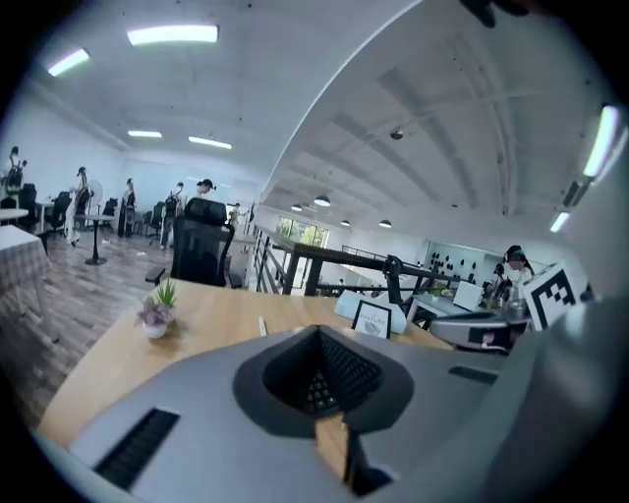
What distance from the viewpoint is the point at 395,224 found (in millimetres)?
6023

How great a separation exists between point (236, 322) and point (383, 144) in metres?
4.306

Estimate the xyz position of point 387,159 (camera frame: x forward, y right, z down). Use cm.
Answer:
(328.3, 192.1, -243.0)

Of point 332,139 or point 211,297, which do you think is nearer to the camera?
point 211,297

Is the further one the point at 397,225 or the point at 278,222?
the point at 278,222

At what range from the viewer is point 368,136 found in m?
2.875

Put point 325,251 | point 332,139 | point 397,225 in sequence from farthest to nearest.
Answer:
point 397,225 → point 332,139 → point 325,251

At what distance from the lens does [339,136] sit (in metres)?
3.079

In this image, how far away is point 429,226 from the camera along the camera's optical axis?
4.994 m

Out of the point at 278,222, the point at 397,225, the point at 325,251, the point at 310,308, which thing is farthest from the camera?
the point at 278,222

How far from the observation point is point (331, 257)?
0.901m

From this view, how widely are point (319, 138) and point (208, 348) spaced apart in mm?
4446

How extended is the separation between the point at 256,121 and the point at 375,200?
551.7cm

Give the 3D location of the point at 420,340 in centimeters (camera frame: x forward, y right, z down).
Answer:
(52.3, 47.6, 40.1)

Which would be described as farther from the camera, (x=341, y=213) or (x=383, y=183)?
(x=341, y=213)

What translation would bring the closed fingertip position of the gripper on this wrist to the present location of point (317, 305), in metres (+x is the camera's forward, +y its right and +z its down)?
(0.598, 0.008, 0.212)

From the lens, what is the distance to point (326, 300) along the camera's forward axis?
0.790 m

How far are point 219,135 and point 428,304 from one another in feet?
20.372

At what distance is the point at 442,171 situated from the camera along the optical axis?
292.9 cm

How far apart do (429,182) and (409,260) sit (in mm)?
3190

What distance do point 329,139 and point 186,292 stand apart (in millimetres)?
4273

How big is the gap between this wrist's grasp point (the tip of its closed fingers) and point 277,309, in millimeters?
515

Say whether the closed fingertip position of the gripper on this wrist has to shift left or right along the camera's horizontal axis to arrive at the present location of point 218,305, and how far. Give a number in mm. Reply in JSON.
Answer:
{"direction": "left", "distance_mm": 360}

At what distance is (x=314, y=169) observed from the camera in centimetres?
497.6

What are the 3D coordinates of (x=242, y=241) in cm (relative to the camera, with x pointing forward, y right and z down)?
(208.3, -108.6, -16.0)

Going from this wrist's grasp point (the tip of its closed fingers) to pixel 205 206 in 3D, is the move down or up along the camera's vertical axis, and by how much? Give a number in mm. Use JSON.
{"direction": "up", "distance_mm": 424}

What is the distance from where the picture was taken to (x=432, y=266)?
5.200 meters
